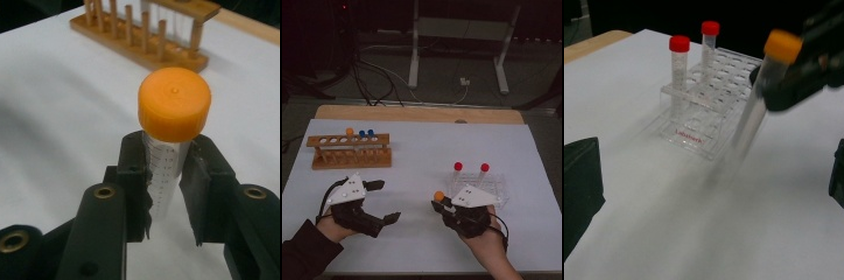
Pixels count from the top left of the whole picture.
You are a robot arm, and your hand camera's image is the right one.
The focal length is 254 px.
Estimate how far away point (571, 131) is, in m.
0.327
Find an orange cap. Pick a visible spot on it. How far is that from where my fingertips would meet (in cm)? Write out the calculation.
Where the fingertips would meet: pixel (715, 154), depth ≈ 11.2 cm
Orange cap: pixel (782, 47), depth ≈ 15.1 cm
Forward = object depth - fingertip depth = 15.1 - 11.2 = 3.9 cm
Right of the fingertips ≈ 4.4 cm
Down from the fingertips ≈ -6.2 cm
Straight-line distance = √(forward² + right² + down²) = √(3.9² + 4.4² + (-6.2)²) = 8.5 cm
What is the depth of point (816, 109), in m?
0.421
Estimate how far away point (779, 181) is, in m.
0.294
